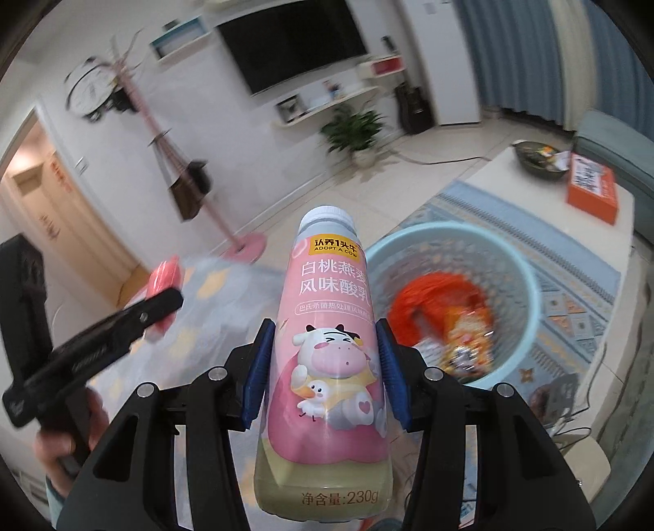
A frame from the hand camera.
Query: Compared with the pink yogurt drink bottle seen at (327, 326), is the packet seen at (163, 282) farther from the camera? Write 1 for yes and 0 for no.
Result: 1
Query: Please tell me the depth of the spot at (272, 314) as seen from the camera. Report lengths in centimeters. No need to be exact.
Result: 26
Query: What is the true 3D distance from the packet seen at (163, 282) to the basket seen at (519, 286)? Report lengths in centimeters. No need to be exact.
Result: 40
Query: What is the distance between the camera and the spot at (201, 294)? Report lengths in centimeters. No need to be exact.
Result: 33
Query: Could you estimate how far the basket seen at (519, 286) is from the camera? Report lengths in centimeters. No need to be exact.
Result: 27
